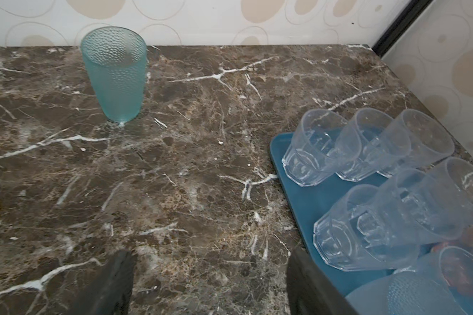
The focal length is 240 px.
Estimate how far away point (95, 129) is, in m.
0.367
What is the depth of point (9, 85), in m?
0.380
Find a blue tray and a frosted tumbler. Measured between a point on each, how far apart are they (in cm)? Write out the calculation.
Blue tray: pixel (309, 201), depth ≈ 36.5 cm
Frosted tumbler: pixel (114, 48), depth ≈ 34.0 cm
Difference across the image ≈ 35.5 cm
Depth difference = 36.5 - 34.0 = 2.5 cm
Straight-line distance = √(difference across the image² + depth difference²) = √(35.5² + 2.5²) = 35.6 cm
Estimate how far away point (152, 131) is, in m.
0.387
